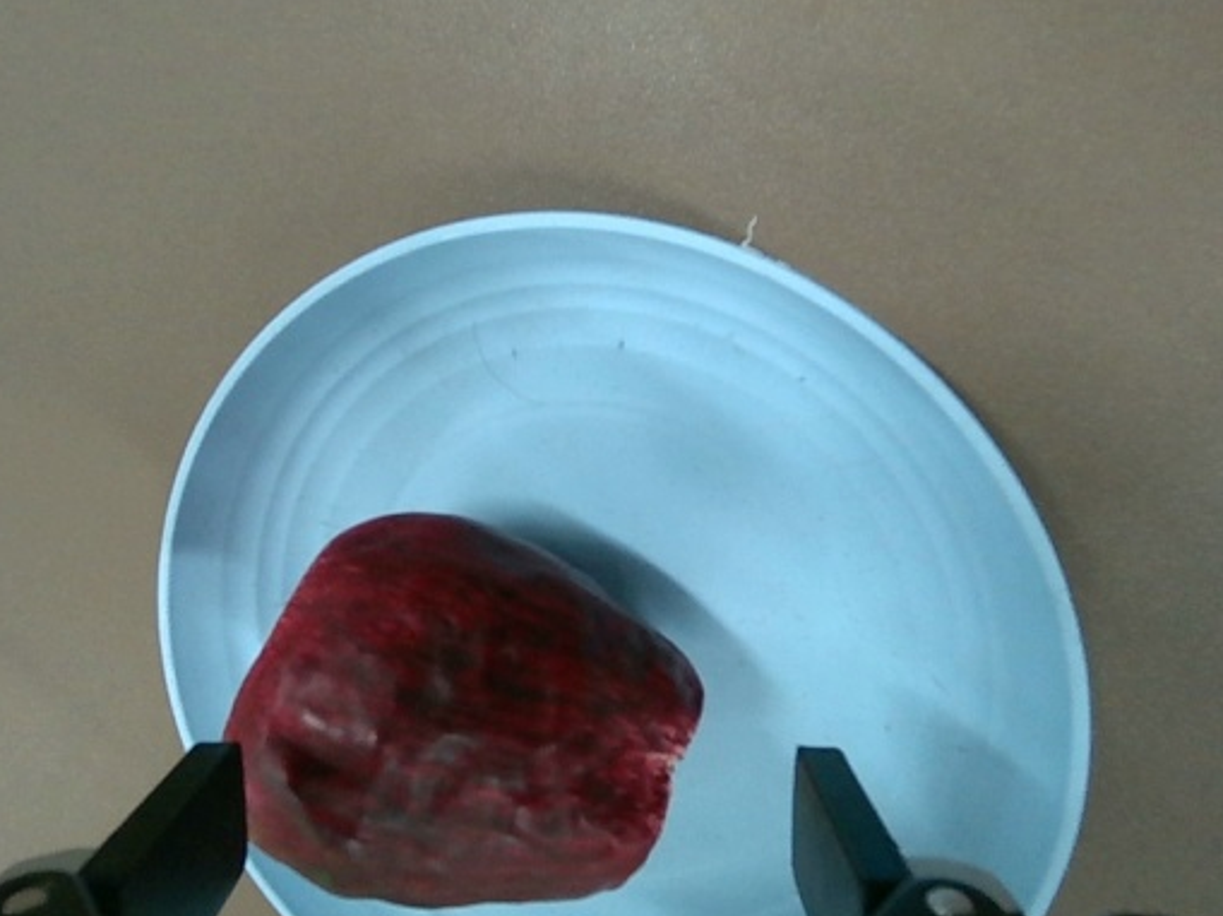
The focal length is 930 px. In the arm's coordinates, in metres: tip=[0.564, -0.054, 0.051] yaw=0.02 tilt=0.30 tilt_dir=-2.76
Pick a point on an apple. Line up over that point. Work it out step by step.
Apple: pixel (462, 703)
Where the gripper would land: (518, 800)
Error right in the picture ≈ -0.004 m
Error up in the picture ≈ 0.024 m
Picture right, in the arm's axes = (cos(yaw), sin(yaw)) = (cos(0.02), sin(0.02)) = (1.000, 0.020)
Picture up, in the arm's axes = (-sin(yaw), cos(yaw)) = (-0.020, 1.000)
Move = error right × picture right + error up × picture up = -0.004 × (1.000, 0.020) + 0.024 × (-0.020, 1.000) = (-0.004, 0.024) m
Goal = tip + move = (0.564, -0.054) + (-0.004, 0.024) = (0.560, -0.030) m
Distance to move = √((-0.004)² + 0.024²) = 0.024 m
Lined up before the move (within 0.02 m)? 0.024 ≥ 0.02, so no
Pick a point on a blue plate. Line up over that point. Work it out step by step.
Blue plate: pixel (856, 486)
Where the gripper would land: (518, 800)
Error right in the picture ≈ 0.056 m
Error up in the picture ≈ 0.049 m
Picture right, in the arm's axes = (cos(yaw), sin(yaw)) = (cos(0.02), sin(0.02)) = (1.000, 0.020)
Picture up, in the arm's axes = (-sin(yaw), cos(yaw)) = (-0.020, 1.000)
Move = error right × picture right + error up × picture up = 0.056 × (1.000, 0.020) + 0.049 × (-0.020, 1.000) = (0.055, 0.050) m
Goal = tip + move = (0.564, -0.054) + (0.055, 0.050) = (0.619, -0.004) m
Distance to move = √(0.055² + 0.050²) = 0.074 m
Lined up before the move (within 0.02 m)? 0.074 ≥ 0.02, so no
